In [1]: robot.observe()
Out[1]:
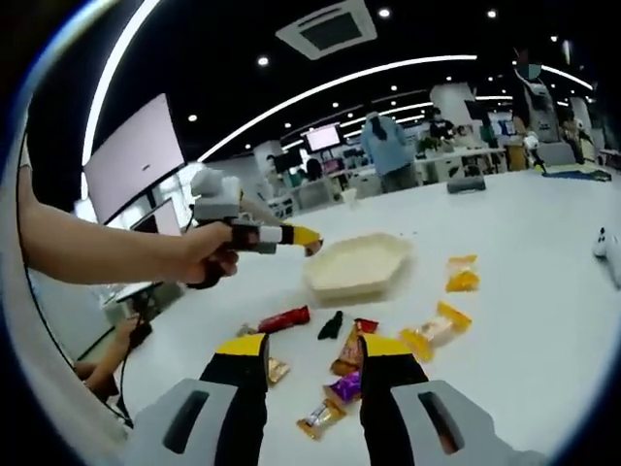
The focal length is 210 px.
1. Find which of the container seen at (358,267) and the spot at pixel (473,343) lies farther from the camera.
the container seen at (358,267)
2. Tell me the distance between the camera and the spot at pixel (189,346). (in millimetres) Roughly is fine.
about 313 millimetres
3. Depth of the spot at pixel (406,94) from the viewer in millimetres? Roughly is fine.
about 4075 millimetres
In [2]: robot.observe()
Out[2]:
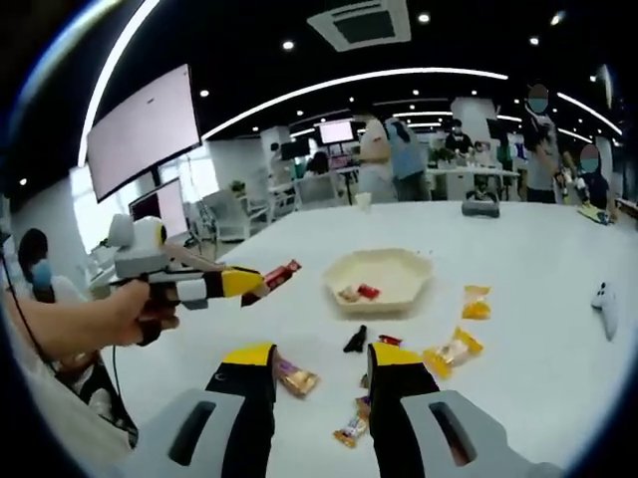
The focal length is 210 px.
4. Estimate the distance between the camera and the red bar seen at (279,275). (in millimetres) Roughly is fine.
about 248 millimetres
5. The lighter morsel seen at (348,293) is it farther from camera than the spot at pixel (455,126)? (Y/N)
N
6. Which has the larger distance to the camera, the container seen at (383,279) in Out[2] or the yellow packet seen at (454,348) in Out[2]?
the container
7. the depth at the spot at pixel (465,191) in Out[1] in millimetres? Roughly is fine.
about 604 millimetres
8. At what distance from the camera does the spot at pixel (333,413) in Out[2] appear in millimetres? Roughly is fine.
about 185 millimetres
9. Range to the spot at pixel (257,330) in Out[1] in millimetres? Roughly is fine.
about 308 millimetres
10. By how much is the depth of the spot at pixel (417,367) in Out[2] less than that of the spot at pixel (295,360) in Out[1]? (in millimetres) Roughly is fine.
156 millimetres
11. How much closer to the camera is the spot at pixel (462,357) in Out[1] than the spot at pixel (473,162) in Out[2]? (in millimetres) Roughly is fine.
2678 millimetres
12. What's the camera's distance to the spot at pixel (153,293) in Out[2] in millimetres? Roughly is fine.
about 166 millimetres
